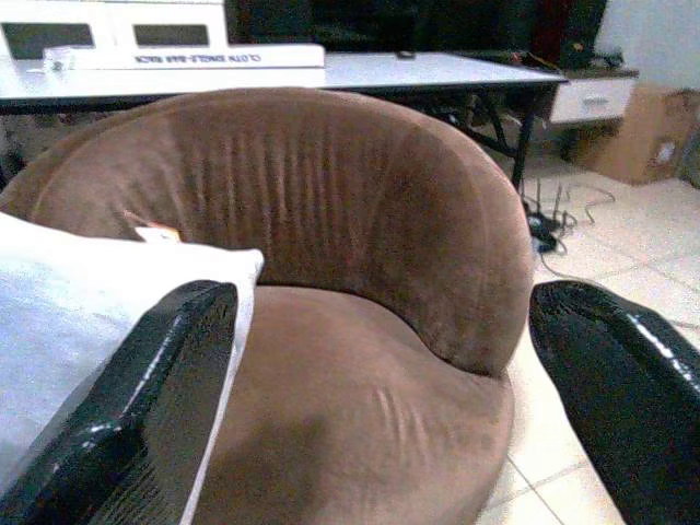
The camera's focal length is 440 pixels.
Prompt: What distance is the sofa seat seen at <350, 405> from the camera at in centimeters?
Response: 60.5 centimetres

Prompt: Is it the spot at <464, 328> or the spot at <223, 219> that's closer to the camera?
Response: The spot at <464, 328>

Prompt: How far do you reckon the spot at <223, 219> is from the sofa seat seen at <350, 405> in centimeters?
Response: 43.2 centimetres

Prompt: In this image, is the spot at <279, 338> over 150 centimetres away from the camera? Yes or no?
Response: No

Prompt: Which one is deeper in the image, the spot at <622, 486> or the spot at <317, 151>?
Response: The spot at <317, 151>

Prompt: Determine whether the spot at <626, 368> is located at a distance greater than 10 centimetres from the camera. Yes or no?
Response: No

